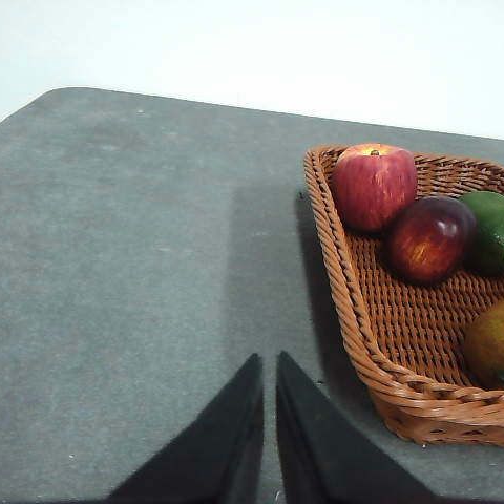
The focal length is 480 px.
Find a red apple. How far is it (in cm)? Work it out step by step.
Position in the image: (375, 186)
Edges: (373, 144), (373, 231)
Apparent span = 231 − 144 = 87 px
True span ≈ 7.3 cm
Distance = focal length × true span / apparent span = 480 × 7.3 / 87 = 40.3 cm
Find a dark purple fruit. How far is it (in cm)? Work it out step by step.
Position in the image: (429, 237)
Edges: (396, 273), (464, 205)
Apparent span = √((464 − 396)² + (273 − 205)²) = 96 px
True span ≈ 6.8 cm
Distance = focal length × true span / apparent span = 480 × 6.8 / 96 = 34.0 cm
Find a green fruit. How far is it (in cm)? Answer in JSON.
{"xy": [499, 232], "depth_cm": 34.9}
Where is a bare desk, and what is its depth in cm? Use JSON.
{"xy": [96, 305], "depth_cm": 31.2}
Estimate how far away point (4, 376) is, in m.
0.256
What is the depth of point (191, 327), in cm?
30.4
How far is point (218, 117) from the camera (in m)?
0.671
